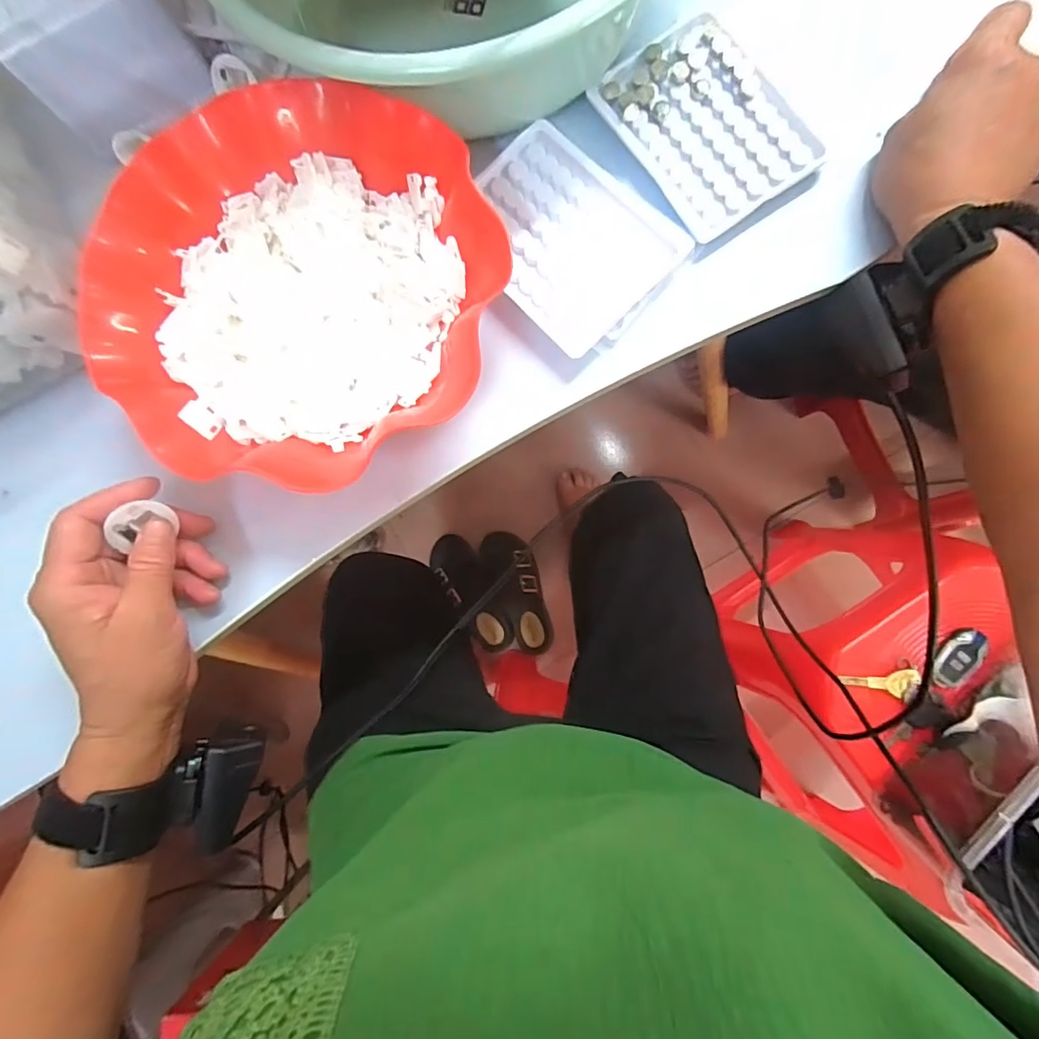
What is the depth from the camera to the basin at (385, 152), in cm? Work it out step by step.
Opposite edges: (78, 277), (511, 277)
Actual size across the line of sight ≈ 25.6 cm
Apparent size = 511 − 78 = 433 px
Focal length ≈ 520 px
Distance from the camera = focal length × actual size / apparent size = 520 × 25.6 / 433 = 30.7 cm
